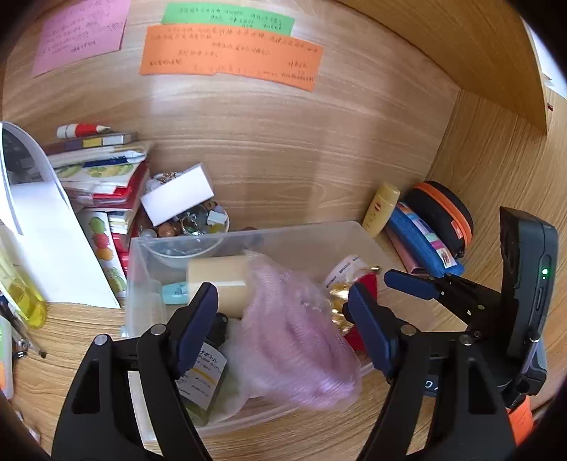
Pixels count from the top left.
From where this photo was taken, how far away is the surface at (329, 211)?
37.6 centimeters
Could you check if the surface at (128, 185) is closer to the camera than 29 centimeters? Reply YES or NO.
YES
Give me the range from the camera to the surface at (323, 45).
19.2 centimeters
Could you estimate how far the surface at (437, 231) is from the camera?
31.6 centimeters
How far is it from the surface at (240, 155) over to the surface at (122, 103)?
16.7 centimeters
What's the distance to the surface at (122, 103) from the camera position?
16.3 centimeters
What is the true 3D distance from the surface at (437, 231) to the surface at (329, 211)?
20.3 centimeters
